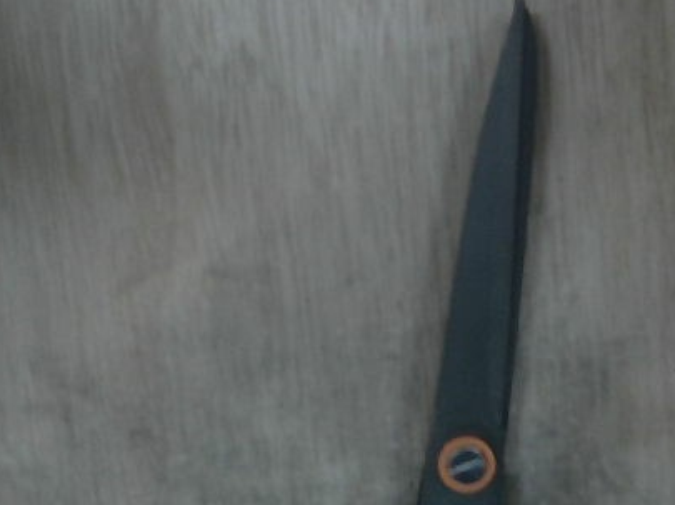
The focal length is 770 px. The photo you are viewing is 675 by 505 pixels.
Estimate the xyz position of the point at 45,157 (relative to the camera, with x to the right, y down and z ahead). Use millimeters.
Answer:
(-52, -17, 144)

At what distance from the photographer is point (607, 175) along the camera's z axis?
0.449ft

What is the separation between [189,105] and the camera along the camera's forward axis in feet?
0.461

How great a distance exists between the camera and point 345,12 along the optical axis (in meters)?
0.137

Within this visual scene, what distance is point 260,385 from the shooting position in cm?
14.5

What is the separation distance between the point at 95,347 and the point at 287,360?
0.036 meters

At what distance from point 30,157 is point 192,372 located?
0.157ft

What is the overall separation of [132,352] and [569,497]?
0.087 meters

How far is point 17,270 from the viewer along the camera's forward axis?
14.6cm

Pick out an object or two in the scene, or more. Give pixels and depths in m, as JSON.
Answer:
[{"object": "blades", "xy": [490, 307], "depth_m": 0.135}]

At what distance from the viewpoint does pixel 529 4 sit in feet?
0.442

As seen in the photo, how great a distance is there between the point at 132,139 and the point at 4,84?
24 millimetres

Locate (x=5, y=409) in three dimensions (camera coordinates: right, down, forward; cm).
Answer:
(-6.3, 3.0, 14.9)

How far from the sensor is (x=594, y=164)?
0.137 metres

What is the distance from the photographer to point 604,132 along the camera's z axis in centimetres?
13.6
